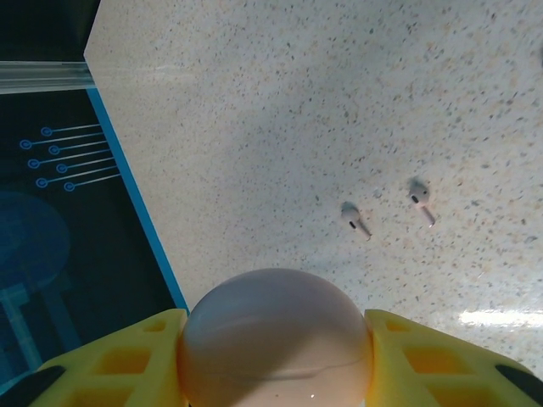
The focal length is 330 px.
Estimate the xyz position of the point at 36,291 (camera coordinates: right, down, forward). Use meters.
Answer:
(-0.394, 0.140, 0.547)

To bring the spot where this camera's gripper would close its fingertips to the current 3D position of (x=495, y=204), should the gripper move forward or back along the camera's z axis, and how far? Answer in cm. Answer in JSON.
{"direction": "forward", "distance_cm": 12.5}

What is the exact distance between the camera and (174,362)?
0.235 ft

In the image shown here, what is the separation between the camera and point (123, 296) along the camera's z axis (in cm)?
62.8

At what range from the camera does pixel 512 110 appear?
0.20 metres

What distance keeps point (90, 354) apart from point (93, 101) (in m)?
0.72

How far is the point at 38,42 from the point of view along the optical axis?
559mm

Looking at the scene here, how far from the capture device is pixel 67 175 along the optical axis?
0.62 meters

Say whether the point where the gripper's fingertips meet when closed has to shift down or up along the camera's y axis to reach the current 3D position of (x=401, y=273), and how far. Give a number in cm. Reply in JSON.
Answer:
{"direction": "down", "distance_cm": 2.2}

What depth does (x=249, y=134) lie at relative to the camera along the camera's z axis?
0.36 m

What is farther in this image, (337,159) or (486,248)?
(337,159)

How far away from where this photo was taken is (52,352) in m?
0.54

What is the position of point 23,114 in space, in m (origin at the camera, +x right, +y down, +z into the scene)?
(-0.451, -0.168, 0.594)

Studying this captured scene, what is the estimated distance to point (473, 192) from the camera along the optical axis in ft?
0.74

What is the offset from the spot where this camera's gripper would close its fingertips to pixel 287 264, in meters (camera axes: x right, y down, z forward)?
(0.015, 0.032, 0.292)

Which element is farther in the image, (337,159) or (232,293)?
(337,159)

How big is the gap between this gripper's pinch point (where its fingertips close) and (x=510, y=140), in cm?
19.7

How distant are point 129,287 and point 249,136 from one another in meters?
0.44

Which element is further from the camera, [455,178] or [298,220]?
[298,220]

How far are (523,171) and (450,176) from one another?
0.137ft

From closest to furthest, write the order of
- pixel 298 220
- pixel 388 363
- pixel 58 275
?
1. pixel 388 363
2. pixel 298 220
3. pixel 58 275

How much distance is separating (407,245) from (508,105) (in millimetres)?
123

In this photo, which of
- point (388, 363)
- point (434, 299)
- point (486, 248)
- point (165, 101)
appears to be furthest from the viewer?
point (165, 101)

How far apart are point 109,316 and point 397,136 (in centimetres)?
58.8

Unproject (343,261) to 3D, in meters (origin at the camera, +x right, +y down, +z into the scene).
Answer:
(0.069, 0.053, 0.324)

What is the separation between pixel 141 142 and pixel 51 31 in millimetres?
235

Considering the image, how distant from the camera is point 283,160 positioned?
340 mm
